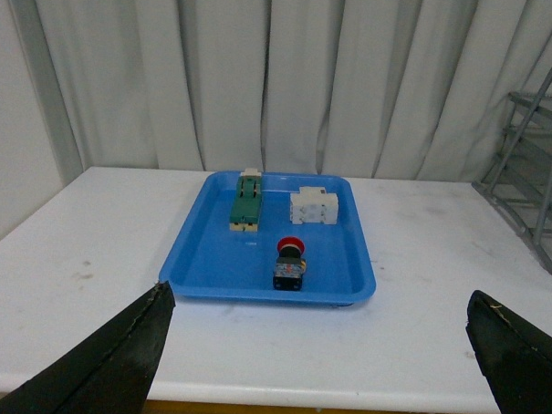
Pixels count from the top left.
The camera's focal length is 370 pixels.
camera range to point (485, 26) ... 572 mm
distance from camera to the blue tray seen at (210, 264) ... 509 mm
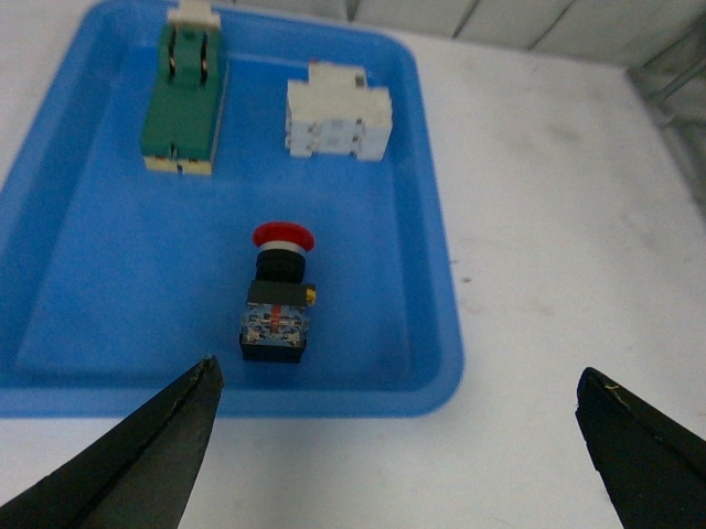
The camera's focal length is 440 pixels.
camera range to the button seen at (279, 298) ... 240 mm
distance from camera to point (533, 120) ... 420 mm
